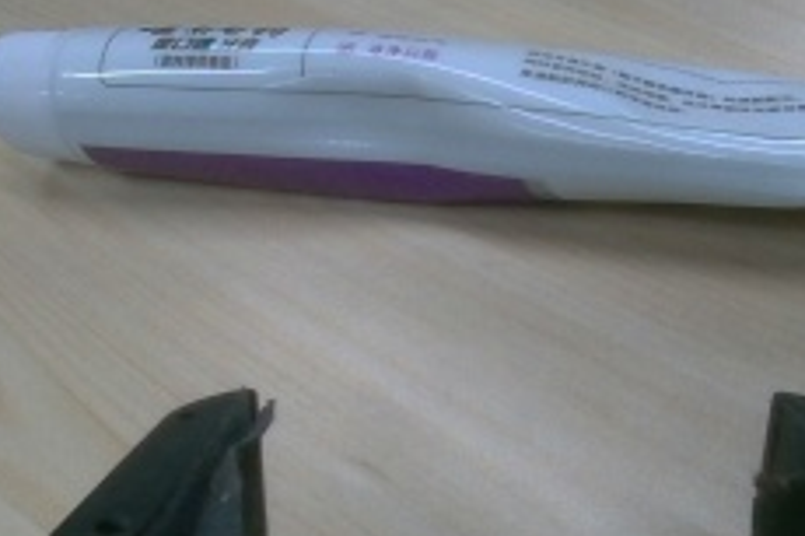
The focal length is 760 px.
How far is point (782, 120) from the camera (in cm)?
13.8
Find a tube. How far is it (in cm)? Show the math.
Location: (470, 120)
Edges: (484, 201), (497, 44)
Apparent size = √((497 - 484)² + (201 - 44)²) = 158 px
Real size ≈ 3.0 cm
Distance from the camera = focal length · real size / apparent size = 760 · 3.0 / 158 = 14.4 cm
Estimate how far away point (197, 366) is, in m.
0.154
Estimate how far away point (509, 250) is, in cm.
15.7
